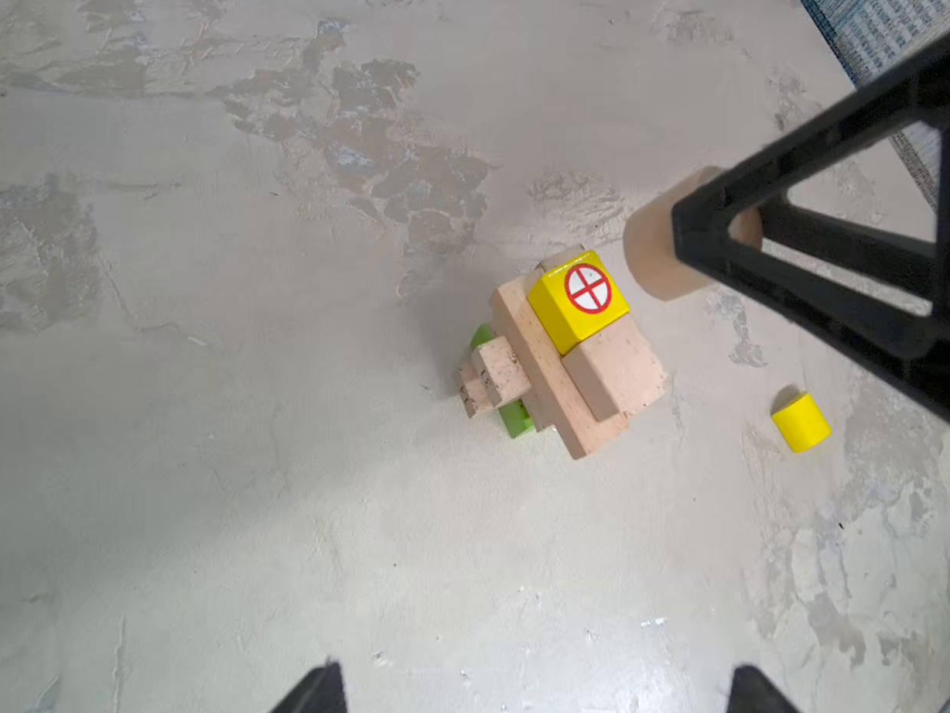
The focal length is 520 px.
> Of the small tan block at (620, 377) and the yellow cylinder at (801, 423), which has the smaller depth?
small tan block
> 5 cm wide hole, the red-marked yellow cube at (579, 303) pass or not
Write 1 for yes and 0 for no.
1
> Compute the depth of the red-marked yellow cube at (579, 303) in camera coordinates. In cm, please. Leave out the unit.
20.7
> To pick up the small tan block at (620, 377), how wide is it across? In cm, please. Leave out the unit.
3.3
